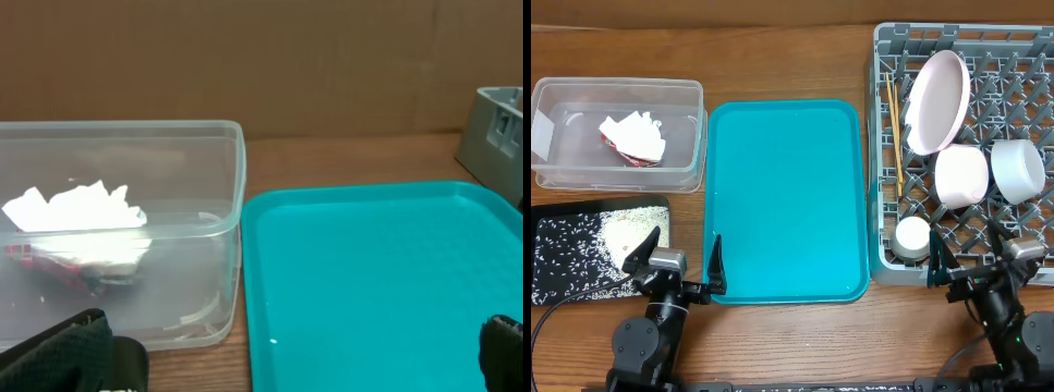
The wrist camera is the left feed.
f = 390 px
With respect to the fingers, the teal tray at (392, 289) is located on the right.
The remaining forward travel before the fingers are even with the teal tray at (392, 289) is 0.19 m.
